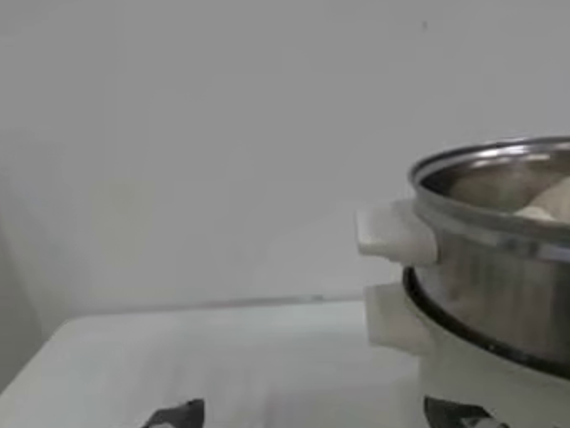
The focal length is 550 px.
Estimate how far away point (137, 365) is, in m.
0.591
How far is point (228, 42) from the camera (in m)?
0.611
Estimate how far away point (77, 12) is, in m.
0.603
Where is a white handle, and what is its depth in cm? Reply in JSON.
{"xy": [395, 236], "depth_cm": 32.0}
